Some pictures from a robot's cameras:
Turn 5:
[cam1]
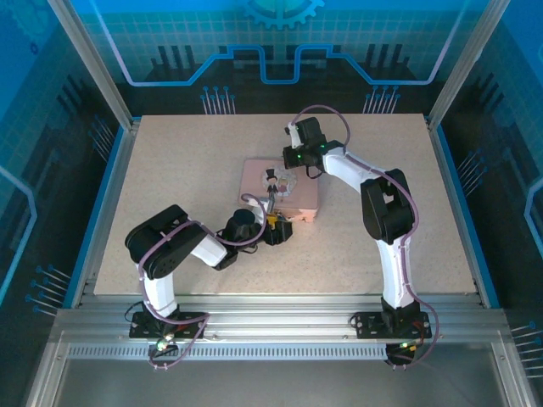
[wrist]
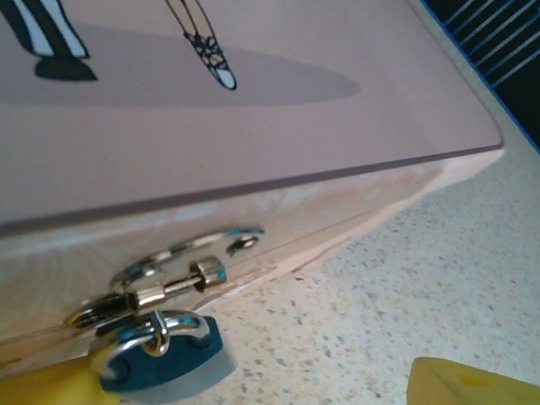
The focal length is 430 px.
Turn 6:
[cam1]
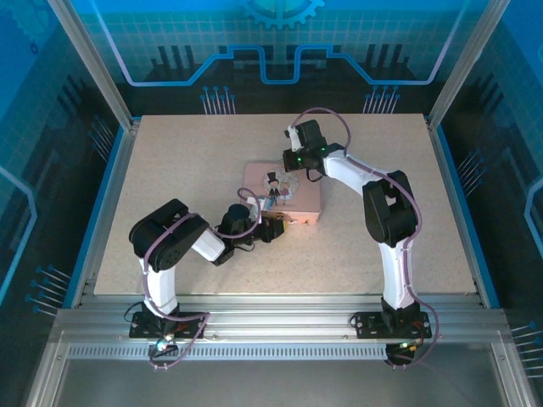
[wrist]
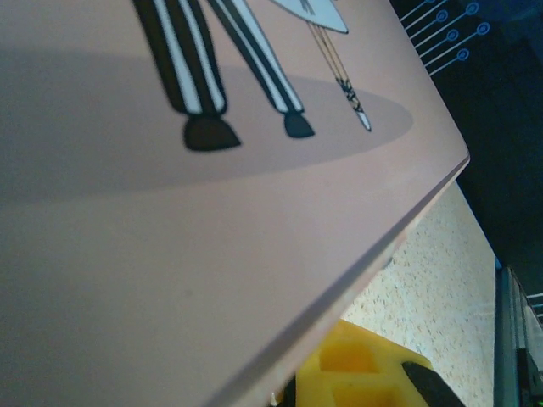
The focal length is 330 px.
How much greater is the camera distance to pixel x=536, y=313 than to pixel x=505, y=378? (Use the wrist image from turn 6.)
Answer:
approx. 24.6 centimetres
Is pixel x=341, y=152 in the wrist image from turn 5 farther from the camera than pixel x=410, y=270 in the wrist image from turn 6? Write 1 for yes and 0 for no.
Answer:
0
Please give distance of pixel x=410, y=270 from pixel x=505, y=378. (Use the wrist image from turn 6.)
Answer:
approx. 18.2 centimetres
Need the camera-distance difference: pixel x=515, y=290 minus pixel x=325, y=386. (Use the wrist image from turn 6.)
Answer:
approx. 48.0 centimetres
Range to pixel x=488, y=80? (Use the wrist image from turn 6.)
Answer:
approx. 53.4 centimetres
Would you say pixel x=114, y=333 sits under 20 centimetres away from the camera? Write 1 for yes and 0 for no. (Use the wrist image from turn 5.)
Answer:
1
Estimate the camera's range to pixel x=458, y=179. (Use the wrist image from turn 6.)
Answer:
approx. 59.4 centimetres
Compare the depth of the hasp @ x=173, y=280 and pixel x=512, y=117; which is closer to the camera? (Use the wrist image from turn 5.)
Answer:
the hasp @ x=173, y=280
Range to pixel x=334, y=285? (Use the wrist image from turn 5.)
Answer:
approx. 18.2 centimetres
